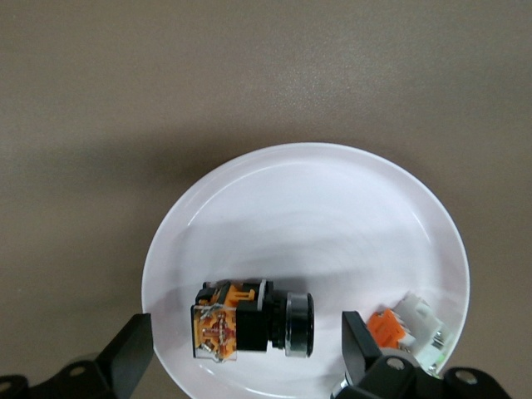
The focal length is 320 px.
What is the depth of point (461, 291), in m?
0.183
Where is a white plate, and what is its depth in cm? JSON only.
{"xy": [327, 220], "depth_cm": 18.7}
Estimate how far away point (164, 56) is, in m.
0.168
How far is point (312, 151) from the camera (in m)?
0.173
